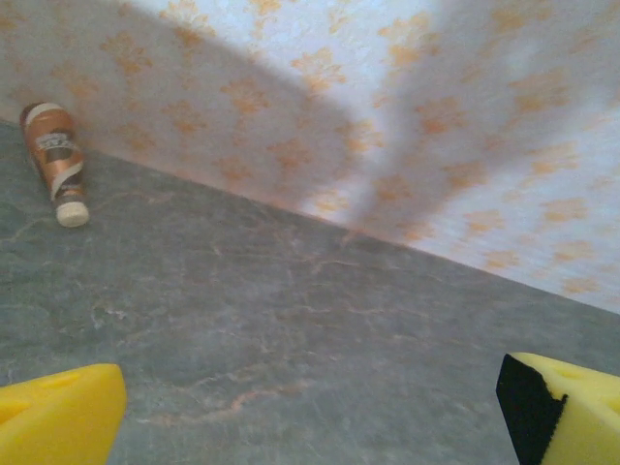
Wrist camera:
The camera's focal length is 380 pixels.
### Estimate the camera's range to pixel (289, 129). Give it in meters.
about 0.472 meters

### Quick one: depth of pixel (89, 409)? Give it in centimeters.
about 8.3 centimeters

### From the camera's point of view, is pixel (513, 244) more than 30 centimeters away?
yep

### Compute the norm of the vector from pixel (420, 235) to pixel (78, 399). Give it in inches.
about 21.6 inches

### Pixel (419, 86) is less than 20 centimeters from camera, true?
nope

